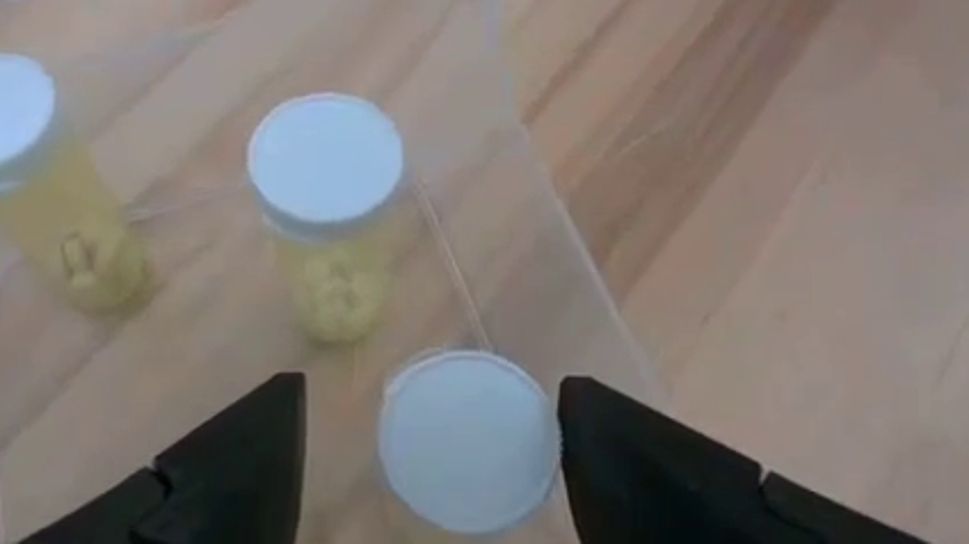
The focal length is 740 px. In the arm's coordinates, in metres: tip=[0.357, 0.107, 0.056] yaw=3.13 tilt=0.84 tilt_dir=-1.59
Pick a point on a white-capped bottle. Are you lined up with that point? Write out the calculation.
White-capped bottle: at (467, 440)
Spot straight below the gripper: (442, 424)
Error right in the image ≈ 0.004 m
Error up in the image ≈ -0.003 m
Image right, in the arm's axes = (cos(yaw), sin(yaw)) = (cos(3.13), sin(3.13)) = (-1.000, 0.012)
Image up, in the arm's axes = (-sin(yaw), cos(yaw)) = (-0.012, -1.000)
Move = error right × image right + error up × image up = 0.004 × (-1.000, 0.012) + (-0.003) × (-0.012, -1.000) = (-0.004, 0.003) m
Goal = tip + move = (0.357, 0.107) + (-0.004, 0.003) = (0.353, 0.110) m
Distance to move = √((-0.004)² + 0.003²) = 0.005 m
Lined up (within 0.02 m)? 0.005 < 0.02, so yes
